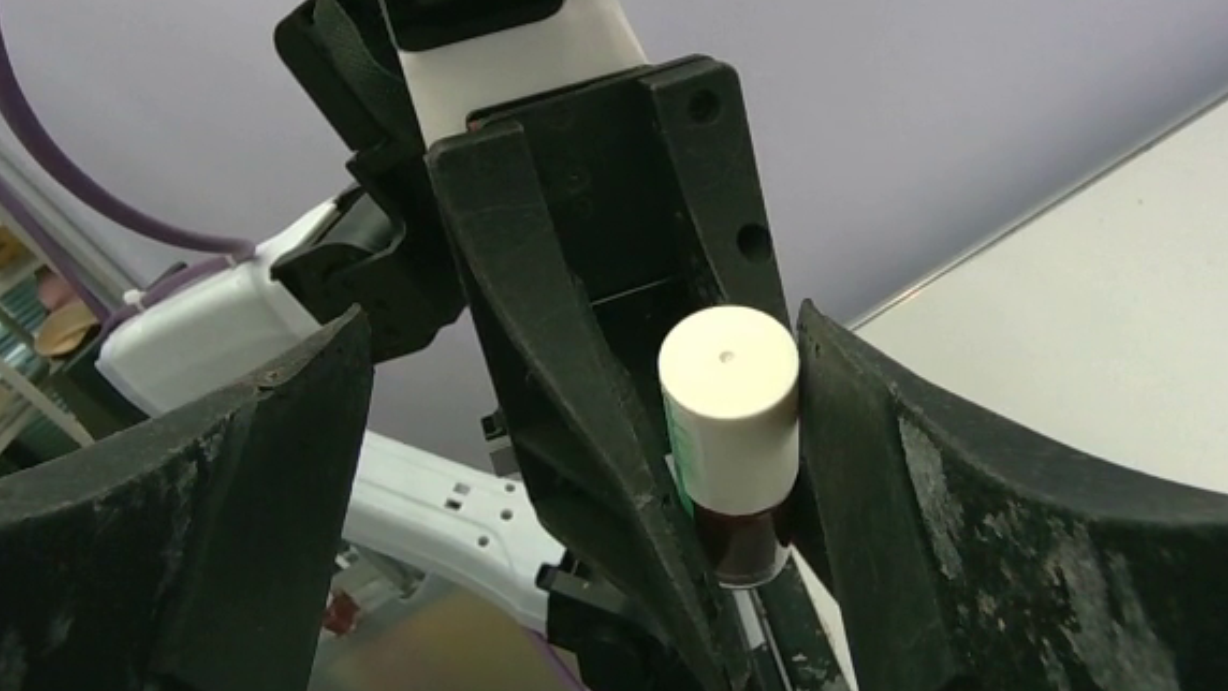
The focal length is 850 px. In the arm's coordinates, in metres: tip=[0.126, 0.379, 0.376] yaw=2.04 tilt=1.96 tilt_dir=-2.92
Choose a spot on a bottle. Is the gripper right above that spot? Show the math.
Bottle: pixel (731, 359)
Where the gripper would land: (686, 478)
Offset right in the picture ≈ 0.023 m
Offset up in the picture ≈ -0.012 m, ignoring height (the point only appears above the landing spot because of the viewpoint)
Picture right, in the arm's axes = (cos(yaw), sin(yaw)) = (cos(2.04), sin(2.04)) = (-0.452, 0.892)
Picture up, in the arm's axes = (-sin(yaw), cos(yaw)) = (-0.892, -0.452)
Move = offset right × picture right + offset up × picture up = 0.023 × (-0.452, 0.892) + (-0.012) × (-0.892, -0.452) = (0.000, 0.026) m
Target = tip + move = (0.126, 0.379) + (0.000, 0.026) = (0.126, 0.405) m
Distance to move = √(0.000² + 0.026²) = 0.026 m
Lined up (within 0.02 m)? 0.026 ≥ 0.02, so no
